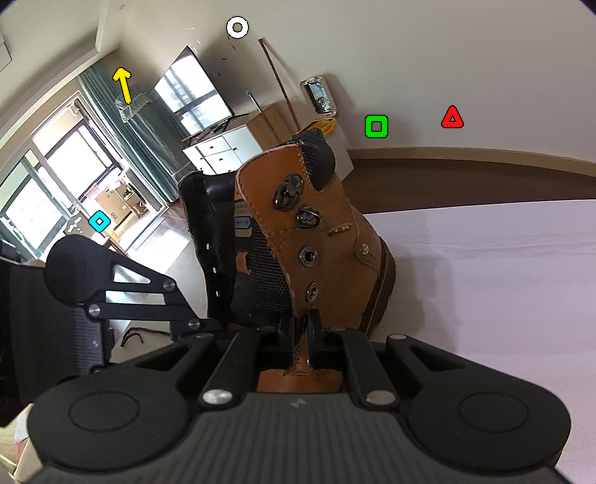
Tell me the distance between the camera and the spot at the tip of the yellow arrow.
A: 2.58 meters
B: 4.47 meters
A

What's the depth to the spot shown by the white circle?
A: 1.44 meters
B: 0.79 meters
A

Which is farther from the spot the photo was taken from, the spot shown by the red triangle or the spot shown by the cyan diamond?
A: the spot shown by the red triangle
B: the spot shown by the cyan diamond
B

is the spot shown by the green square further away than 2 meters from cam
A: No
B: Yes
A

